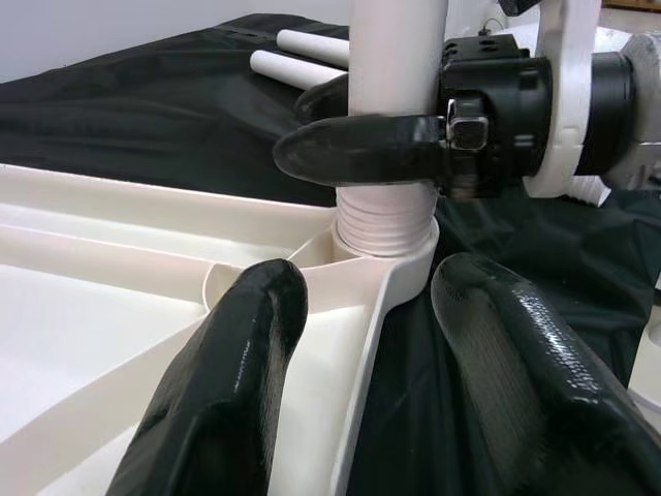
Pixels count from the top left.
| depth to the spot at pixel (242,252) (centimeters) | 24.3 |
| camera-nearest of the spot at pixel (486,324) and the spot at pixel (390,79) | spot at pixel (486,324) |
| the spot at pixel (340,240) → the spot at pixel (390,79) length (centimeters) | 8.1 |
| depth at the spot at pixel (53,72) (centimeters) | 48.5 |
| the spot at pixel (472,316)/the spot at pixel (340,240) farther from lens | spot at pixel (340,240) |
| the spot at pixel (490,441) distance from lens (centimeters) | 7.3 |
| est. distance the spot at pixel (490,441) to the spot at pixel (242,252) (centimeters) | 19.0 |
